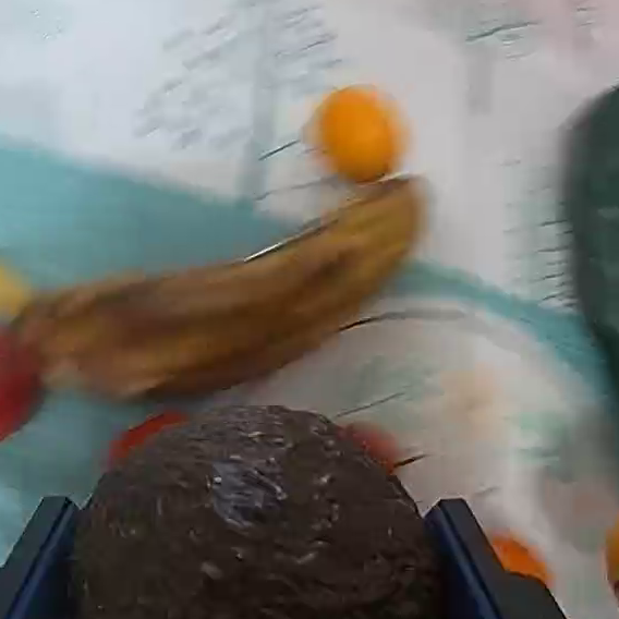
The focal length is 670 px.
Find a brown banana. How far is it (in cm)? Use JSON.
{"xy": [221, 324], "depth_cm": 18.1}
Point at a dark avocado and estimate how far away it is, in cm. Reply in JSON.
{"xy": [257, 584], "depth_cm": 8.3}
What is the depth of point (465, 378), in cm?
23.7
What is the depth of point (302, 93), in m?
0.25
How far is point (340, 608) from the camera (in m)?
0.09
